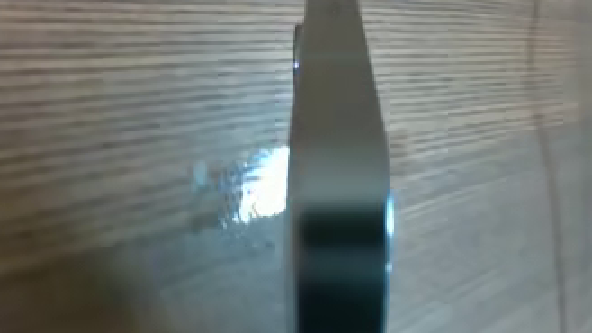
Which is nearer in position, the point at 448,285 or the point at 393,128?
the point at 393,128

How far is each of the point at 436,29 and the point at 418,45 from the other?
14 millimetres

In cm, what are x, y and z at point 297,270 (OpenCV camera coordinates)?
(0.0, 1.0, 5.6)

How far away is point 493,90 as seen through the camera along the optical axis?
24.7 centimetres

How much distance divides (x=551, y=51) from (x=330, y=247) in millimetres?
268

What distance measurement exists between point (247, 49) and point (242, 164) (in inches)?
1.21

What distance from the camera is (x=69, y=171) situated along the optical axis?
129mm

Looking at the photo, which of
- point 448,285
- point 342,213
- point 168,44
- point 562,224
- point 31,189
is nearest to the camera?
point 342,213

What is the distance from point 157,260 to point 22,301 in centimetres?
3.1

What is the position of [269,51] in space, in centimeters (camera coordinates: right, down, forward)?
(-0.7, -3.1, 16.6)

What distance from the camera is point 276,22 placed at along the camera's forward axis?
0.168 meters

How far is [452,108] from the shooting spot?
226 millimetres

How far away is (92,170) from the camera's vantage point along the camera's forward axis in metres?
0.132

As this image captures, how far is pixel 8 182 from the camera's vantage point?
0.396 ft

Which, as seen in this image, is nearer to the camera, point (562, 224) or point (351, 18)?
point (351, 18)

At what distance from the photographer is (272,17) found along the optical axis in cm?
16.7

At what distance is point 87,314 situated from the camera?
0.130m

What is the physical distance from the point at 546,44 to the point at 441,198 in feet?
0.372

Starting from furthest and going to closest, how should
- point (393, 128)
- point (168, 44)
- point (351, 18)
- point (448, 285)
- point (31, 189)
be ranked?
point (448, 285) > point (393, 128) > point (168, 44) > point (31, 189) > point (351, 18)

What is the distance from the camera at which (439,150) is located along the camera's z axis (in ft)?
0.723

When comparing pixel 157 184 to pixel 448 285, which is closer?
pixel 157 184

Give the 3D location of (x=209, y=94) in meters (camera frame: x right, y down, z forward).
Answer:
(-0.022, -0.018, 0.153)

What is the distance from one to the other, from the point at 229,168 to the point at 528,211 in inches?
6.78
